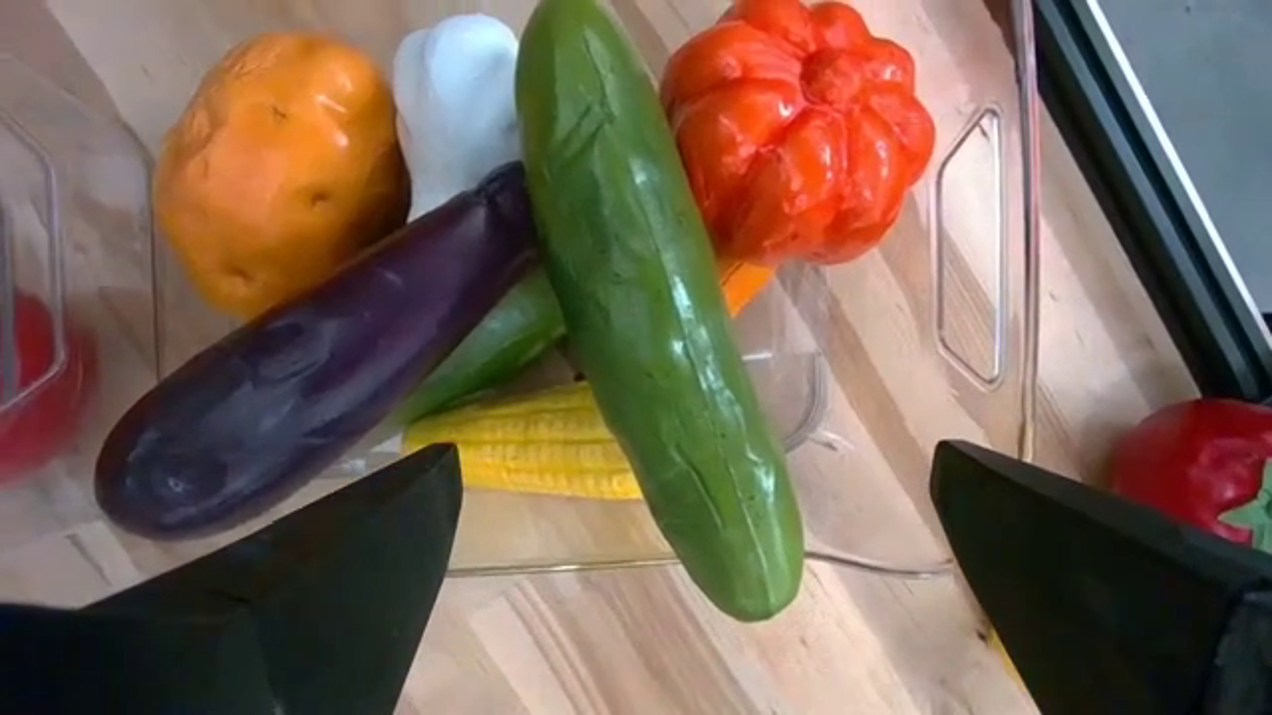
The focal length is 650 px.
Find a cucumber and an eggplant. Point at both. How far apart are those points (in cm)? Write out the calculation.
Cucumber: pixel (656, 298), depth ≈ 15.2 cm
Eggplant: pixel (320, 378), depth ≈ 16.6 cm
Offset in the image plane ≈ 8.9 cm
Depth offset = 16.6 - 15.2 = 1.4 cm
Straight-line distance = √(offset in the image plane² + depth offset²) = √(8.9² + 1.4²) = 9.0 cm
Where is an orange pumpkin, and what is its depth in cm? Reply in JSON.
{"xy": [795, 128], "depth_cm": 17.0}
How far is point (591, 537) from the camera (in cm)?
25.8
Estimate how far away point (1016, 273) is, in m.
0.28
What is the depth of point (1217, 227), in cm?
28.1
